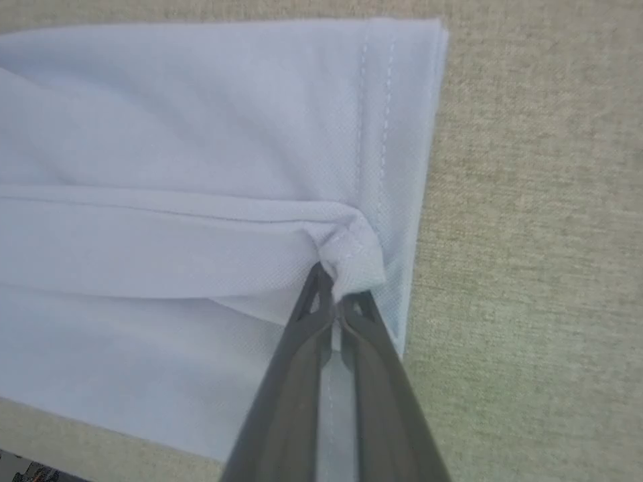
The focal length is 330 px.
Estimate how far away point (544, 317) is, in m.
0.094
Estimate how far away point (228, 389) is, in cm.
11.6
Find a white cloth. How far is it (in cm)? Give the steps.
Location: (143, 165)
Endpoints: (170, 25), (170, 445)
Size in the image = 445 - 25 = 420 px
Real size ~ 14.9 cm
Depth = focal length * real size / size in the image = 330 * 14.9 / 420 = 11.7 cm
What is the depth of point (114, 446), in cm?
13.4
